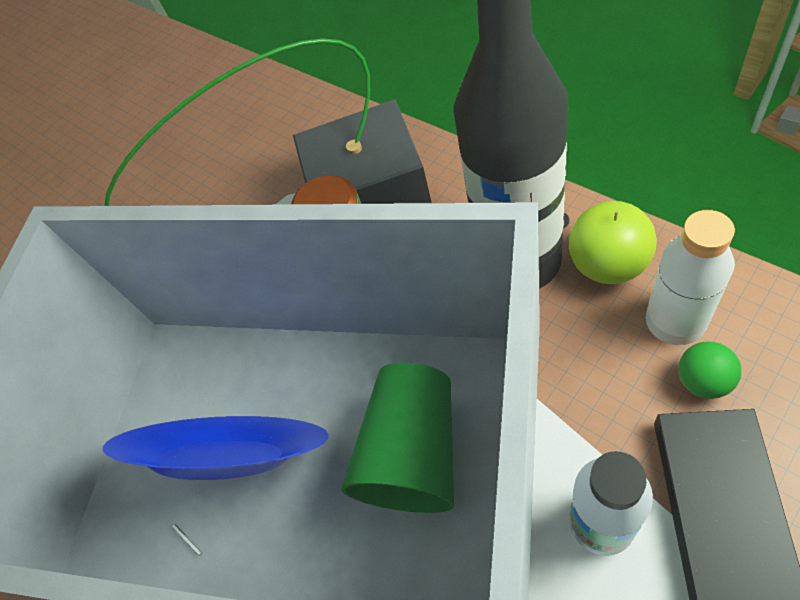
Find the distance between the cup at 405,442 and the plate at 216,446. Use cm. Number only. 16.1
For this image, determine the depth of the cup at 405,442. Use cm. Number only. 43.5
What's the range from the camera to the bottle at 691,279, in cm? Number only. 44.0
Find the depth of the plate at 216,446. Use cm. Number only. 49.8
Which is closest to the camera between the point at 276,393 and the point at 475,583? point at 475,583
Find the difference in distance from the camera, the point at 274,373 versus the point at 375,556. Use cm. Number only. 9.6
